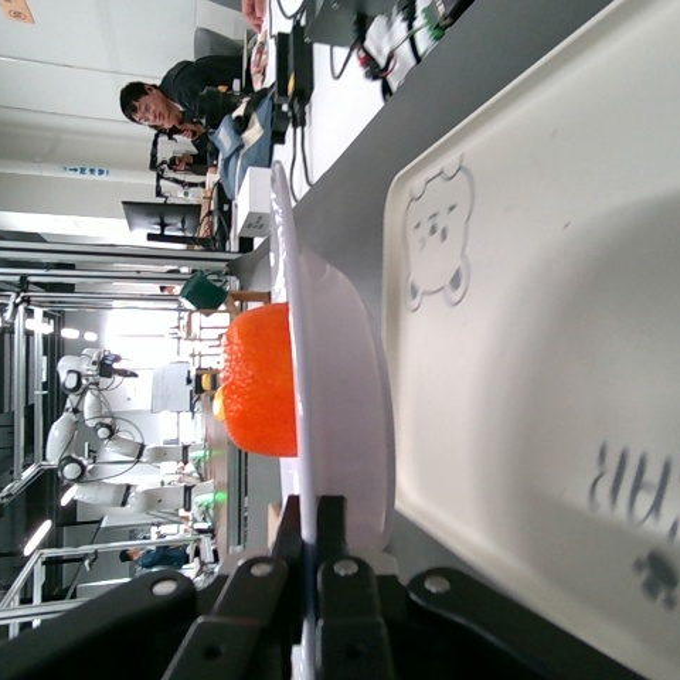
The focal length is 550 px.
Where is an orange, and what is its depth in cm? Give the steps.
Pixel: (257, 371)
Opposite edges: (252, 309), (260, 452)
Span in the image = sqrt((260 - 252)**2 + (452 - 309)**2) = 143 px
Real span ~ 5.6 cm
Depth = focal length * real span / span in the image = 550 * 5.6 / 143 = 21.5 cm
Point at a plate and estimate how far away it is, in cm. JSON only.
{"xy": [344, 417], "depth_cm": 16.1}
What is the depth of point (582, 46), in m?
0.24
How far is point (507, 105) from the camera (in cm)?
30.3
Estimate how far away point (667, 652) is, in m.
0.20
